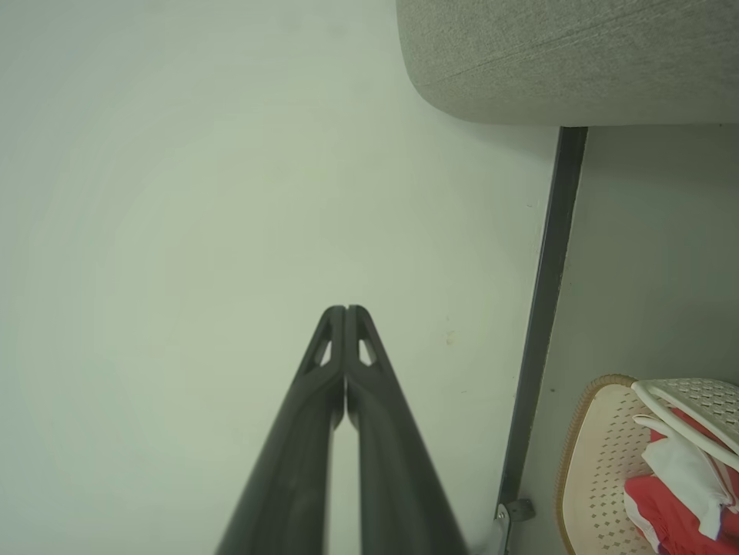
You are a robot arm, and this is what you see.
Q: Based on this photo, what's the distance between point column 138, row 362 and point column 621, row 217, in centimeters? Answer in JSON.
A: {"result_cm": 78.6}
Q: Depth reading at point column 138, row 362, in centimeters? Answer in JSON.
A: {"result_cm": 60.3}
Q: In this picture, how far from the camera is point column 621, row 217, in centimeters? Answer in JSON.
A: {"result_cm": 55.7}
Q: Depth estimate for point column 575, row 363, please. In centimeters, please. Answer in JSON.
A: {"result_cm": 66.7}
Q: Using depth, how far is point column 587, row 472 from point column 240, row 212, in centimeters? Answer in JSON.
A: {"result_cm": 61.0}
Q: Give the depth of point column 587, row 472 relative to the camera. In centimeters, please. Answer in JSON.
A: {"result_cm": 49.5}
